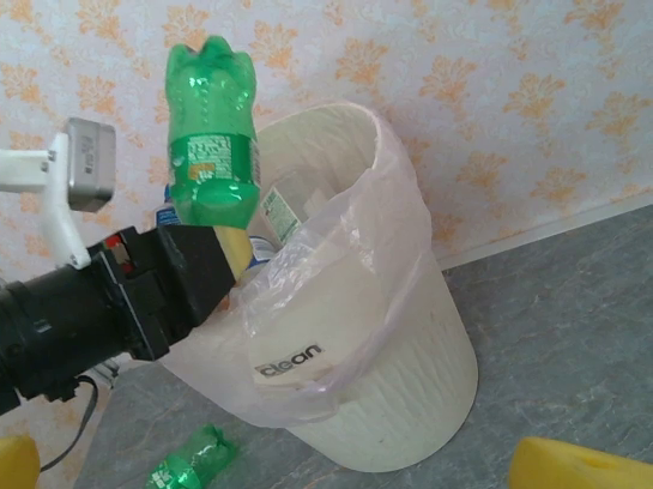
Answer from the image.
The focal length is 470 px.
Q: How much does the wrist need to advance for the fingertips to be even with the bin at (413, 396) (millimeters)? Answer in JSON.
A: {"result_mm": 257}
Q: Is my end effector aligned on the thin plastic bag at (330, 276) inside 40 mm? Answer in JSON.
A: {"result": false}
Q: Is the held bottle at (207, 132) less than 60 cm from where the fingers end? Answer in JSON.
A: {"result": true}
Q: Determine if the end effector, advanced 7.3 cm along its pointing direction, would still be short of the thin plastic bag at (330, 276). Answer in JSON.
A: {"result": true}
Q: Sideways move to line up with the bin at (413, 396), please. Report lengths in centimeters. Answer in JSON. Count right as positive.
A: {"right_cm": 12.2}
